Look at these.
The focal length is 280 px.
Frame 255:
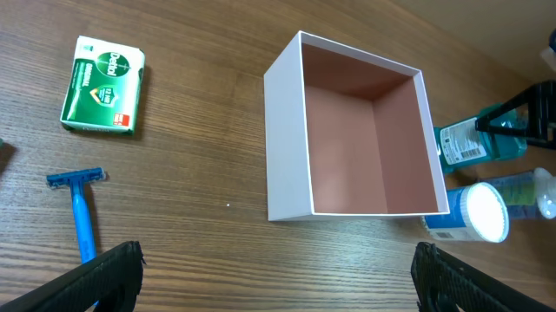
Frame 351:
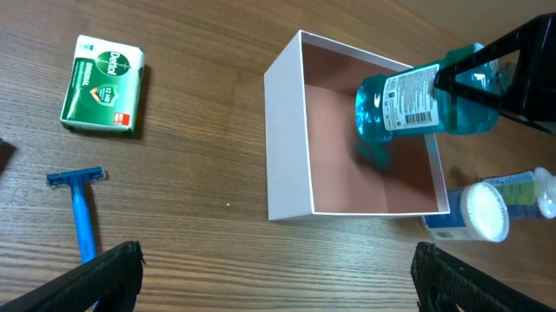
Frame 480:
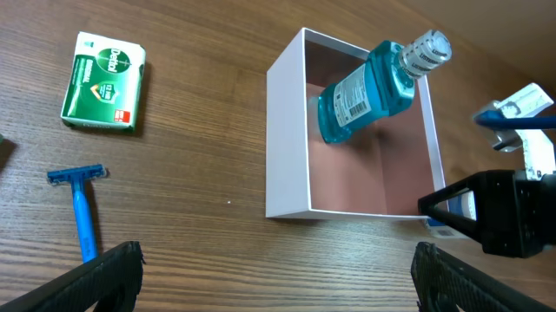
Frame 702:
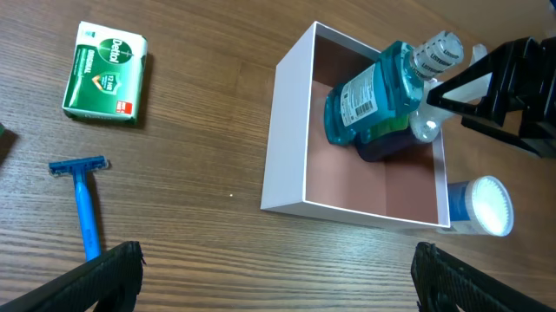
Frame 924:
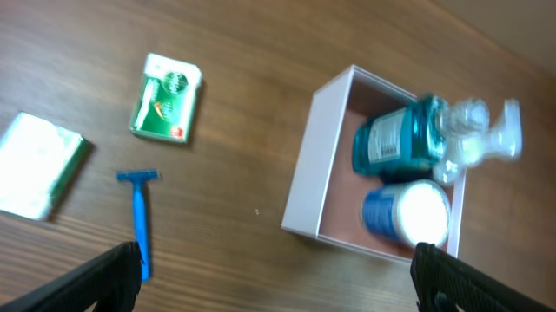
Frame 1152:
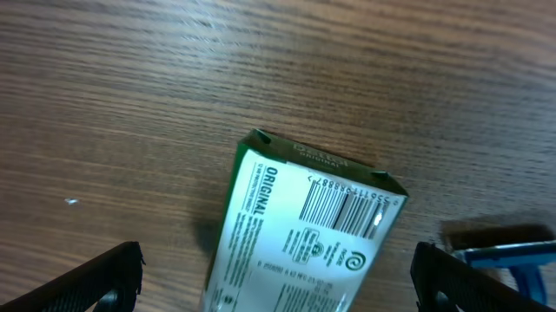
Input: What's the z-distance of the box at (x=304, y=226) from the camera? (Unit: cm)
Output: ~9.2 cm
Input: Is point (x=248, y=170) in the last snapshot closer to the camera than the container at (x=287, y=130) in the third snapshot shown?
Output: Yep
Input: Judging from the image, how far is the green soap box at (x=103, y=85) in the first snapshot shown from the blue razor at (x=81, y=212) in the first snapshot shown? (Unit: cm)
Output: ~11.4 cm
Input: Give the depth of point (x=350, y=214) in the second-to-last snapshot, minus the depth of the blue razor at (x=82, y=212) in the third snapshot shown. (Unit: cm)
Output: 15.8 cm
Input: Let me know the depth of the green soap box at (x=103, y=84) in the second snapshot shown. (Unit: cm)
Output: ~25.3 cm
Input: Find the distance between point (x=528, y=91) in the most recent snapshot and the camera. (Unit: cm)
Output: ~9.8 cm
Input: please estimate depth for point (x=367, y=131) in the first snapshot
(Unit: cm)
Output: ~42.8 cm
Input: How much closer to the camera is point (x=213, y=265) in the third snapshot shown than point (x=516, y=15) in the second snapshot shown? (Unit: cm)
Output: 30.2 cm
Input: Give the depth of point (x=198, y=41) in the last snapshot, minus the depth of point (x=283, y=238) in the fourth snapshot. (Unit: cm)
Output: -21.3 cm
